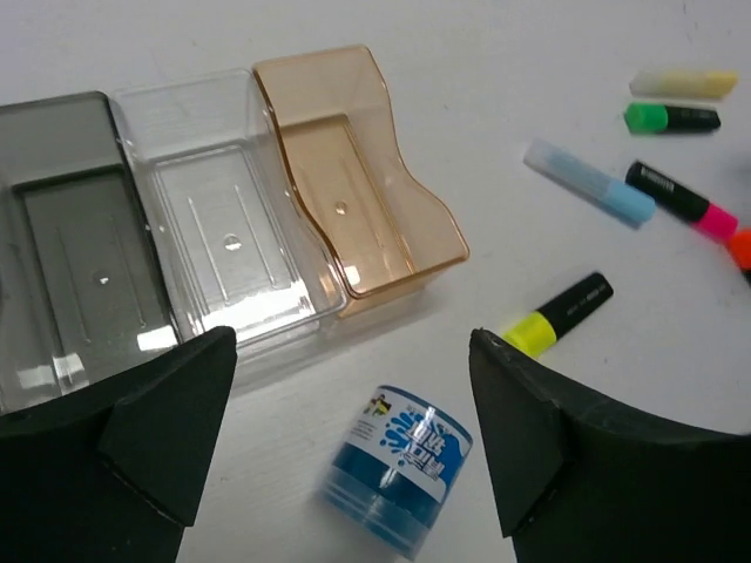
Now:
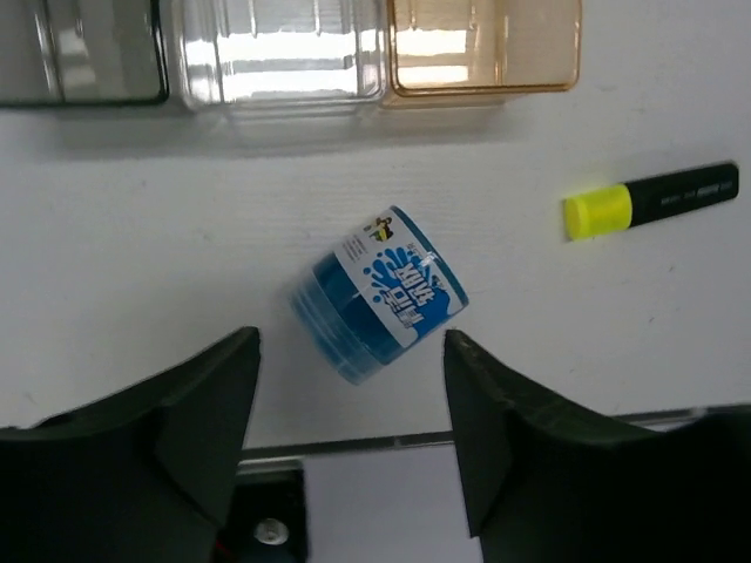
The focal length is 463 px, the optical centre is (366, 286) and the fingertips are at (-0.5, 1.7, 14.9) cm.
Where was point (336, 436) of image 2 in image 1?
out of view
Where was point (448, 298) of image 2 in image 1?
[457, 440]
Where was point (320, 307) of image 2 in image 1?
[356, 492]
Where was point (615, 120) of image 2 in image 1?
[504, 272]
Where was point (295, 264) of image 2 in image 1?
[311, 472]
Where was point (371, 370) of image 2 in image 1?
[420, 537]
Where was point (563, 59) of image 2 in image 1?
[453, 242]
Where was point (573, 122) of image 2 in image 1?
[477, 282]
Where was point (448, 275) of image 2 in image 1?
[448, 420]
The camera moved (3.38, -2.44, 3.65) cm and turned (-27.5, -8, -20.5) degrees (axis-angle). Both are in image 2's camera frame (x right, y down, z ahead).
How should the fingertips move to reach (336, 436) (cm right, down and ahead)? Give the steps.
Same point in image 1: out of view, so can't triangulate
Estimated depth ≈ 29.3 cm
Right of the camera = (x − centre x) × depth / focal length = (336 − 366) × 29.3 / 463 = -1.9 cm
Down from the camera = (y − centre y) × depth / focal length = (436 − 286) × 29.3 / 463 = 9.5 cm
From the fingertips = (right, down, depth) − fingertips = (-1.9, 9.5, 29.3) − (-0.5, 1.7, 14.9) = (-1.4, 7.8, 14.4) cm
Between the fingers? no
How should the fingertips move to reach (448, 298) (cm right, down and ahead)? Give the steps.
Same point in image 1: (457, 440)
Lens distortion: small
With the camera's turn undone = (457, 440) rotated by (27.5, 8, 20.5) degrees = (499, 250)
Parallax in x = 499 − 448 = 51 px
Pixels from centre = 499 − 366 = 133 px
Depth = (focal length × move right − pixels from centre × move ahead) / parallax = (463 × 3.38 − 133 × 3.65) / 51 = (1564.94 − 485.45) / 51 = 1079.49 / 51 = 21.2 cm
Right of the camera = (x − centre x) × depth / focal length = (448 − 366) × 21.2 / 463 = 3.8 cm
Down from the camera = (y − centre y) × depth / focal length = (298 − 286) × 21.2 / 463 = 0.5 cm
From the fingertips = (right, down, depth) − fingertips = (3.8, 0.5, 21.2) − (-0.5, 1.7, 14.9) = (4.3, -1.2, 6.3) cm
Between the fingers? no
